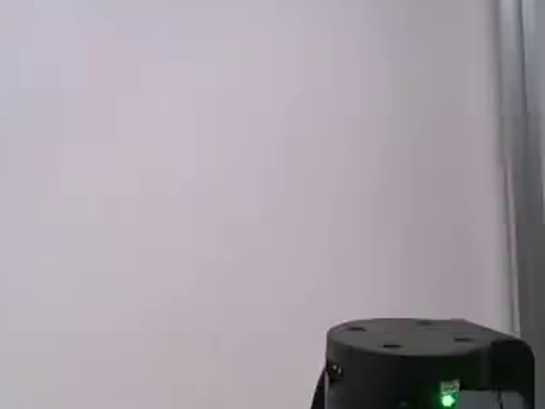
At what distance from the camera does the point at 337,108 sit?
2.787 feet

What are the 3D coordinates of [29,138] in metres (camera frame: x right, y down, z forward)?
(-0.298, -0.079, 0.843)

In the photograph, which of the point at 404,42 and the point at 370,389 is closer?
the point at 370,389

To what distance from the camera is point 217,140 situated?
0.848 metres

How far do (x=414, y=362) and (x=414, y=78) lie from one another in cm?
69.7

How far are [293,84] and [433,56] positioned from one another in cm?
18.2

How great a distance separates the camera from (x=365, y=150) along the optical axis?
2.801 ft

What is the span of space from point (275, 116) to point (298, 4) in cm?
13.9

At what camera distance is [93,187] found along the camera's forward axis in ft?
2.782

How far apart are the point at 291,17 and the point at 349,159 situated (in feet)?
0.612

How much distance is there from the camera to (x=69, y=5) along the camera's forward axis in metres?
0.836

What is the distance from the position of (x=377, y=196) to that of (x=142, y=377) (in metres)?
0.392

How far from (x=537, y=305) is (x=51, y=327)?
63.3cm

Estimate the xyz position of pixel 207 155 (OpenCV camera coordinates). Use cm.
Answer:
(-8.0, -6.0, 84.9)

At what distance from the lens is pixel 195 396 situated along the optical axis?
2.837ft

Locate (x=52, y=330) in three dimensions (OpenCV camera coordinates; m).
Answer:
(-0.283, 0.164, 0.856)

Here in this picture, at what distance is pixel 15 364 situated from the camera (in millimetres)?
856

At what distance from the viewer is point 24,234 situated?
2.784ft

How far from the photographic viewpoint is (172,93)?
2.770 feet

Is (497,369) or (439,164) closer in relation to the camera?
(497,369)

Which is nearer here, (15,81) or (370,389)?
(370,389)
